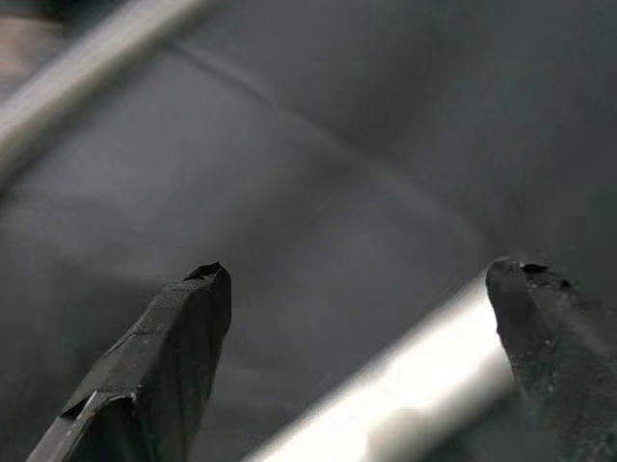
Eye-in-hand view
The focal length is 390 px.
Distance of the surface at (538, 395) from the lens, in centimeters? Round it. 8 centimeters
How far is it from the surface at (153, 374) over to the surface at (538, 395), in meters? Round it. 0.08 meters
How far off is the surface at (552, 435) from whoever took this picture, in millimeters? 76 millimeters
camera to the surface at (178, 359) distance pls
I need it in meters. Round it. 0.07 meters
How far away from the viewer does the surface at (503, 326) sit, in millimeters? 94 millimeters
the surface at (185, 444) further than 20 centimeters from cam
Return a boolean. false
